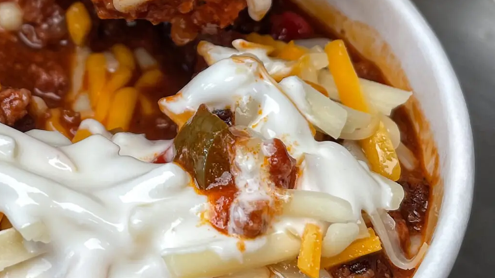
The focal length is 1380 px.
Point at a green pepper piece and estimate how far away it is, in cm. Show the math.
Pixel: (204, 148)
Edges: (201, 105), (208, 189)
Span in the image = √((208 - 201)² + (189 - 105)²) = 84 px
Actual span ≈ 1.2 cm
Depth = focal length · actual span / span in the image = 1380 · 1.2 / 84 = 19.7 cm
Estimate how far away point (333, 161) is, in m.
0.20
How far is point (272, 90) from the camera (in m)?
0.21
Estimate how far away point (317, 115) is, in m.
0.21
